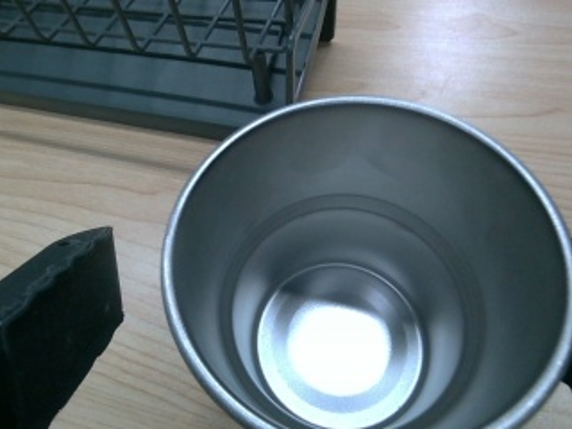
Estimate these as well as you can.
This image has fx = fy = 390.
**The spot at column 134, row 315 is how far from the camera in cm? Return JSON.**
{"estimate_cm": 16.1}

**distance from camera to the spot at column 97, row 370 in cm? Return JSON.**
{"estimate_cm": 15.0}

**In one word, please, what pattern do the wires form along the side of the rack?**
Crisscross

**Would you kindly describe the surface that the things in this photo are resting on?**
They are resting on a light brown surface with a wood-grain look.

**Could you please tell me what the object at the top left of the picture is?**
A dark wire rack on a tray

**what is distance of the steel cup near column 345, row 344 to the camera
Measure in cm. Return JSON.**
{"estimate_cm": 12.1}

